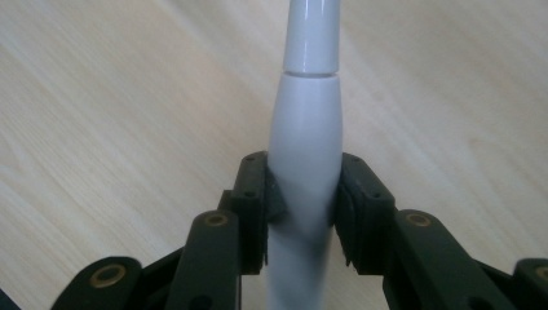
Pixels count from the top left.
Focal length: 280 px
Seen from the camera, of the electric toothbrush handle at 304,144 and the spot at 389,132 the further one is the spot at 389,132.
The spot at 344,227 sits 85 mm from the camera.
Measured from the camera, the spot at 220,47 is 157 mm away.
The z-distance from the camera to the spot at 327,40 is 78 mm.
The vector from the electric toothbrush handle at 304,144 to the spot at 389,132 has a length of 90 mm.
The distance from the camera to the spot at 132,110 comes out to 162 mm.
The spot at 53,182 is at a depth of 167 mm.
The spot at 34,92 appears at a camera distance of 165 mm.
